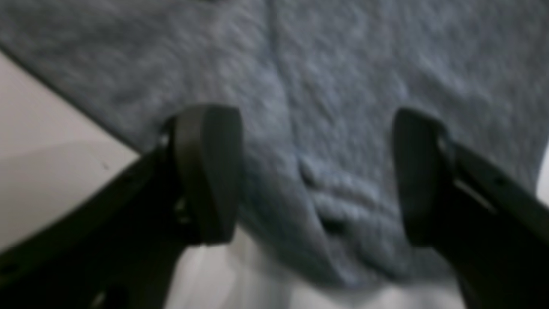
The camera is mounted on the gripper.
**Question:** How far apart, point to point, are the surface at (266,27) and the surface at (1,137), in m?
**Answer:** 0.125m

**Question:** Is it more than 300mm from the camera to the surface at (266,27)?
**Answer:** No

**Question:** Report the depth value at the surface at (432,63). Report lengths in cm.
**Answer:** 16.6cm

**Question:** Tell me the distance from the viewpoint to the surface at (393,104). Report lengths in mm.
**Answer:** 164mm

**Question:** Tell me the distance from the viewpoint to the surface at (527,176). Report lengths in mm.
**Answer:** 164mm

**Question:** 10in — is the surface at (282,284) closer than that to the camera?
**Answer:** Yes

